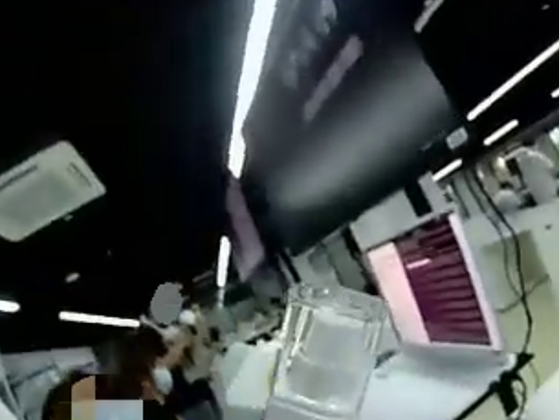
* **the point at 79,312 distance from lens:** 192.7 inches.
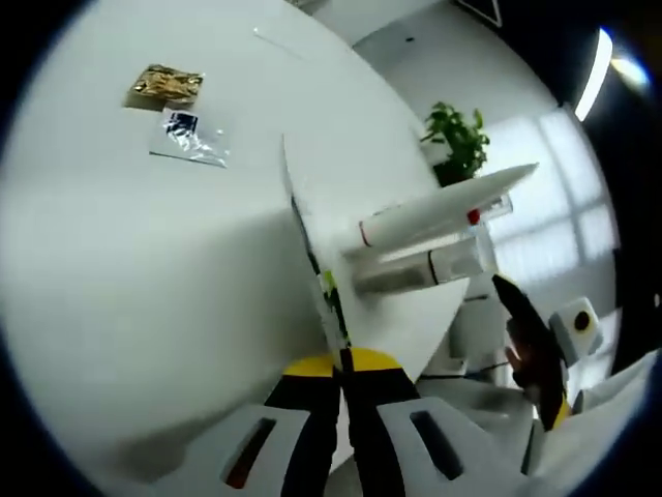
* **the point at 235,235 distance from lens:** 5.4 inches.
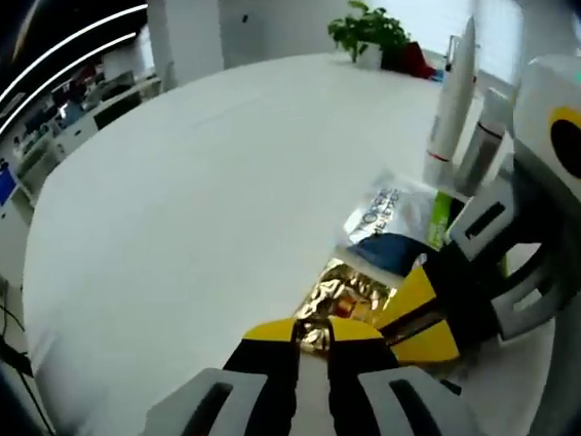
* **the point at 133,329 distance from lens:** 4.6 inches.
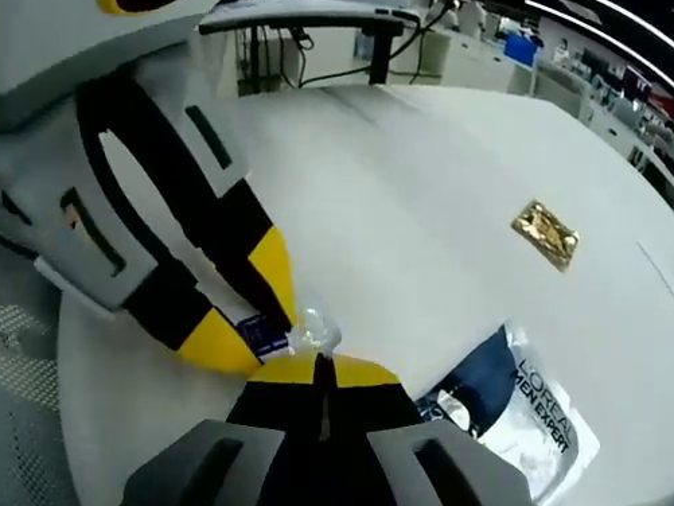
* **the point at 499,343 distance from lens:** 5.2 inches.
